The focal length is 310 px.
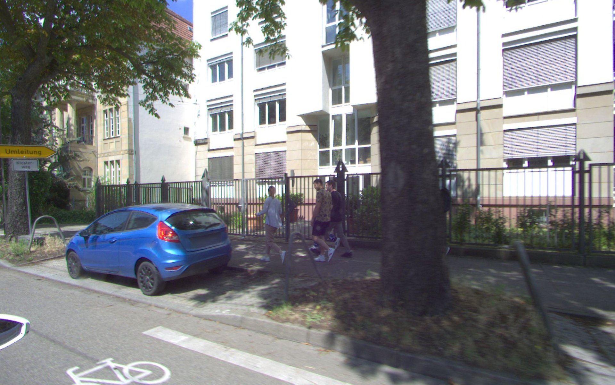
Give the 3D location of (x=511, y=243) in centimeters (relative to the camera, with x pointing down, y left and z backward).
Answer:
(100, -469, -726)

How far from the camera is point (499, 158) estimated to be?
1194 cm

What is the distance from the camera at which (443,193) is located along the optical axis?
3.65 meters

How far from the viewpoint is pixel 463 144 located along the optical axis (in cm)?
1254

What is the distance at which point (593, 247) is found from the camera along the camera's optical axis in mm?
6165

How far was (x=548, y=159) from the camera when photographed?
11.7m

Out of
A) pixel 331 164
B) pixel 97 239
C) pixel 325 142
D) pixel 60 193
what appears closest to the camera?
pixel 97 239

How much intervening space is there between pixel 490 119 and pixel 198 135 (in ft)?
53.0

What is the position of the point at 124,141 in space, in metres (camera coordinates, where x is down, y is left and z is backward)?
(-4.18, 14.18, -24.31)

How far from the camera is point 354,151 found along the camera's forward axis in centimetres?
1744

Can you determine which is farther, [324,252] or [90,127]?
[90,127]

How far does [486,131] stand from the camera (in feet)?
39.9

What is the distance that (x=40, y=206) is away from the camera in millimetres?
18794

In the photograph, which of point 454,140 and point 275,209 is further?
point 454,140

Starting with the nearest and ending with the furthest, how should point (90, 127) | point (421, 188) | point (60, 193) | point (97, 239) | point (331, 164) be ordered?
point (421, 188) < point (97, 239) < point (331, 164) < point (60, 193) < point (90, 127)

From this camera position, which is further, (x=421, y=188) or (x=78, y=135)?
(x=78, y=135)

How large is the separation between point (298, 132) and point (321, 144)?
143 cm

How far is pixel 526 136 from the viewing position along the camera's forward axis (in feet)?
38.0

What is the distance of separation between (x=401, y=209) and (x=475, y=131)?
10.7 m

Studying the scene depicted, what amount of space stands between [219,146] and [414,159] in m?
17.5

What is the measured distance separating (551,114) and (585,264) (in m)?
7.24

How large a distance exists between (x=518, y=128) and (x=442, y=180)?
10.4 metres

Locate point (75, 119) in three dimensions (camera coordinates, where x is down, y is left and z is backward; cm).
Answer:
(-599, 1845, -2494)
